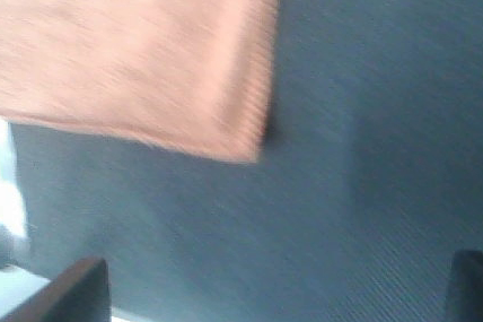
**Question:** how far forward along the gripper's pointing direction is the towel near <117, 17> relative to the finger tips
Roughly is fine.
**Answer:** about 13 cm

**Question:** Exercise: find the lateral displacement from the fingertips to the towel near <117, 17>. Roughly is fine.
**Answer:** left by 6 cm

